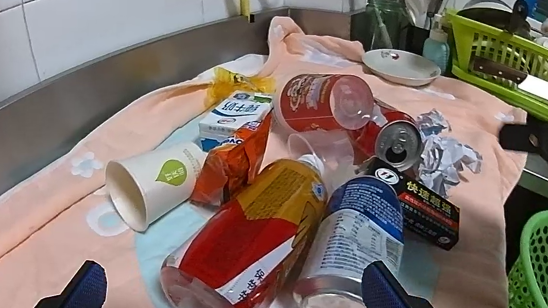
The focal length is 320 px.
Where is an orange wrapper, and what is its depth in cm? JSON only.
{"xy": [232, 172], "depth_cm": 24.4}
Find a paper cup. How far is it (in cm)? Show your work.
Location: (154, 187)
Edges: (140, 154), (178, 205)
Size in the image = √((178 − 140)² + (205 − 154)²) = 64 px
Physical size ≈ 5.7 cm
Depth = focal length × physical size / size in the image = 320 × 5.7 / 64 = 28.5 cm
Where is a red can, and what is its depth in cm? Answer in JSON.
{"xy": [396, 146], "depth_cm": 28.7}
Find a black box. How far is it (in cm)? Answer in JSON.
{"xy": [427, 210], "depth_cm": 24.6}
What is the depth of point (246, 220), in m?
0.21
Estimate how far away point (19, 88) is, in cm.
31.7
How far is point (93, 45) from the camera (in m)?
0.38
